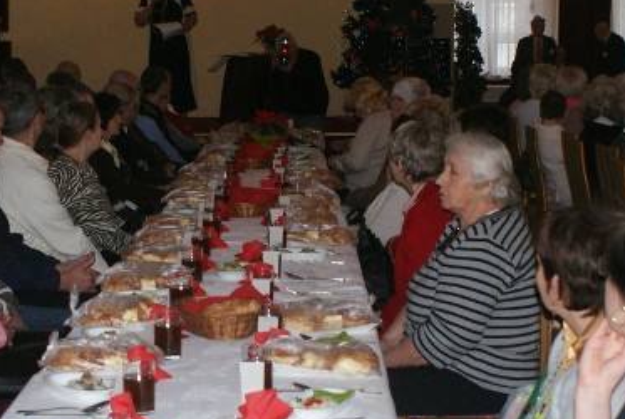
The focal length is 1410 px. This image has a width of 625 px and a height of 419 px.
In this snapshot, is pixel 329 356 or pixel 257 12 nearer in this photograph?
pixel 329 356

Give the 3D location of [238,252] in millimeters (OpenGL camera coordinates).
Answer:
(-275, -159, -5264)

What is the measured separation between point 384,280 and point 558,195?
10.3 feet

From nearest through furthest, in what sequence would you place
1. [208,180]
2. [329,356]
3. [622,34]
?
[329,356], [208,180], [622,34]

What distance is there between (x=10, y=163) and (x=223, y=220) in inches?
44.1

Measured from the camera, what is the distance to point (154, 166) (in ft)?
29.7

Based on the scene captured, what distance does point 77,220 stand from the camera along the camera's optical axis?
6139 mm

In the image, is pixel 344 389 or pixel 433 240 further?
pixel 433 240

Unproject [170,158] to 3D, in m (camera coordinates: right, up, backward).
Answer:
(-0.99, 0.36, -9.77)

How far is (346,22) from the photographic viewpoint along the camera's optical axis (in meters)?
13.8

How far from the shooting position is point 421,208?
4.85m

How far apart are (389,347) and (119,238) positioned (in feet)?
6.84

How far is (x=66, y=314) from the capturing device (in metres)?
5.08

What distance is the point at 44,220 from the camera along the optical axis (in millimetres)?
5588

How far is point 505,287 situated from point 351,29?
379 inches

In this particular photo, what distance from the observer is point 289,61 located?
12.7 metres

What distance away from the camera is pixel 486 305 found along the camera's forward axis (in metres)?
4.02

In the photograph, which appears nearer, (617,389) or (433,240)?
(617,389)

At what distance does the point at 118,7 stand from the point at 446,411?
1197cm

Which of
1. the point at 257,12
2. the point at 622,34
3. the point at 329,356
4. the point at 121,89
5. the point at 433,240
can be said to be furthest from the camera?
the point at 622,34

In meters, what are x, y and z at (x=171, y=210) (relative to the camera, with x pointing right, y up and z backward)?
(-0.62, 0.00, -6.24)

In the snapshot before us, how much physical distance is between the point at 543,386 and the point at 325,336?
75cm

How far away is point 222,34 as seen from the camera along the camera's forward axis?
15477 millimetres
